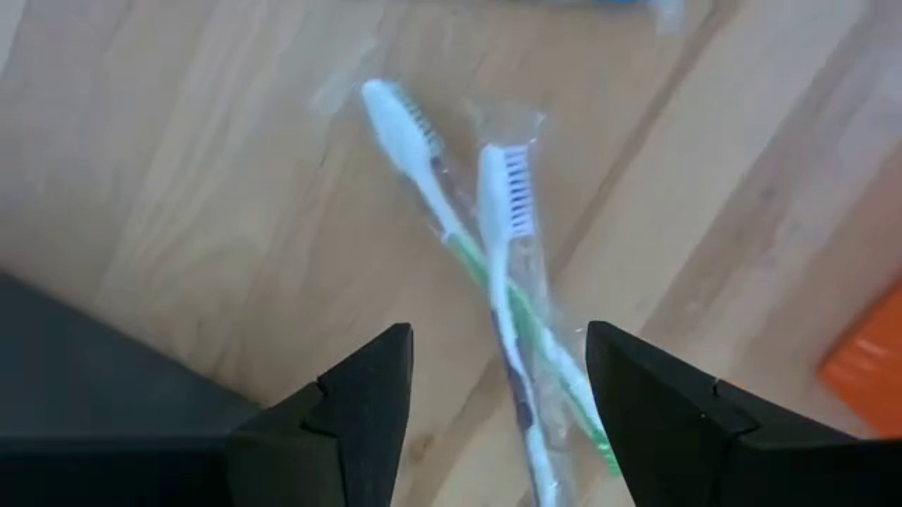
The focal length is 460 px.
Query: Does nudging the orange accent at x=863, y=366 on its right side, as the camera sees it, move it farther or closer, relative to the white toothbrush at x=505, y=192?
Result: closer
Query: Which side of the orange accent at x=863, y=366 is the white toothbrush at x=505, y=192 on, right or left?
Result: left
